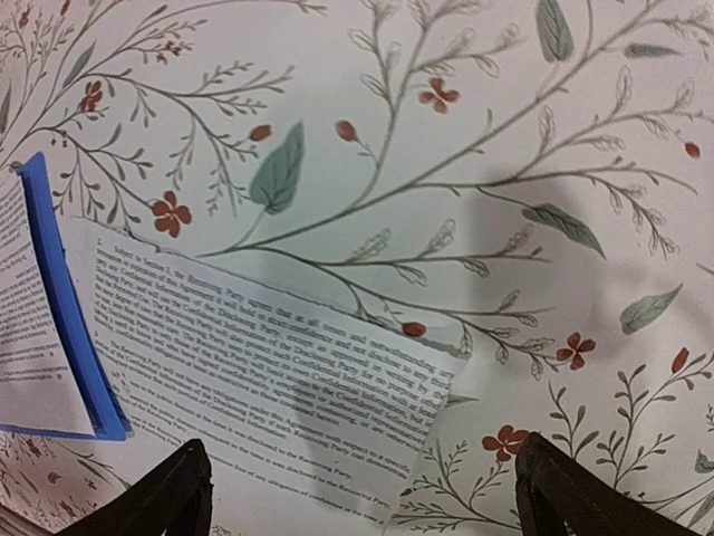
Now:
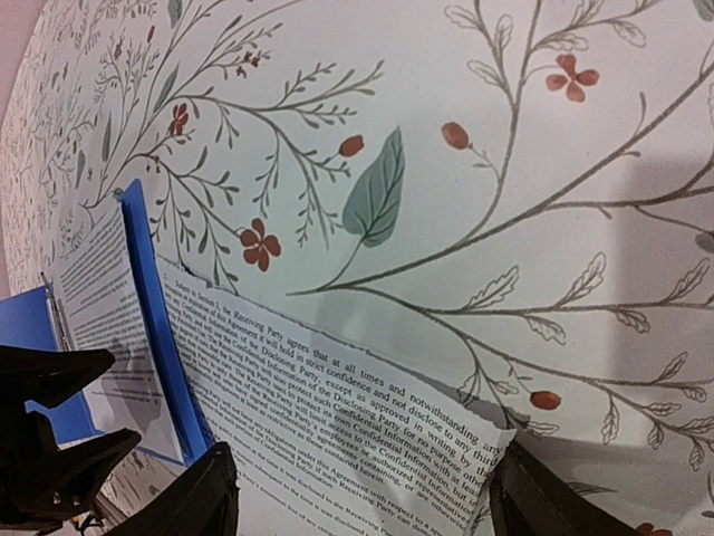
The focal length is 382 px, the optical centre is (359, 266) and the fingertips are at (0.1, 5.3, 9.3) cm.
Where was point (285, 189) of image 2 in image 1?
[198, 166]
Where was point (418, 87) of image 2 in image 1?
[320, 91]
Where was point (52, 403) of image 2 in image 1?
out of view
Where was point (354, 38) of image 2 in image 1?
[270, 44]
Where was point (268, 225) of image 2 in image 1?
[180, 196]
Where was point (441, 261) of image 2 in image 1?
[330, 226]
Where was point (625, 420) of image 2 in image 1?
[476, 341]
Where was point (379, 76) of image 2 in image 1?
[289, 79]
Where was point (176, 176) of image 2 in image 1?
[86, 151]
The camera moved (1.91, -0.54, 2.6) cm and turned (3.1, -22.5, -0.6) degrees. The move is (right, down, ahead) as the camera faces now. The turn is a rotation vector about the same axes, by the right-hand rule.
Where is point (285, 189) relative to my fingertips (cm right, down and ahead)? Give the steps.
Match in image 1: (198, 166)
Lens distortion: too large to triangulate
Depth ≈ 12.1 cm
Right of the camera = (x - centre x) * depth / focal length = (285 - 359) * 12.1 / 382 = -2.3 cm
Down from the camera = (y - centre y) * depth / focal length = (189 - 266) * 12.1 / 382 = -2.4 cm
From the fingertips = (right, down, depth) - fingertips = (-2.3, -2.4, 12.1) - (0.1, 5.3, 9.3) = (-2.4, -7.7, 2.8) cm
Between the fingers? no
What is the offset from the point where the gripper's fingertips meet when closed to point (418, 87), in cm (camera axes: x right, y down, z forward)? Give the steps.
Match in image 1: (320, 91)
Lens distortion: too large to triangulate
Depth ≈ 9.2 cm
Right of the camera ≈ 1.6 cm
Down from the camera ≈ -4.7 cm
From the fingertips = (right, down, depth) - fingertips = (1.6, -4.7, 9.2) - (0.1, 5.3, 9.3) = (1.5, -10.0, -0.1) cm
Between the fingers? no
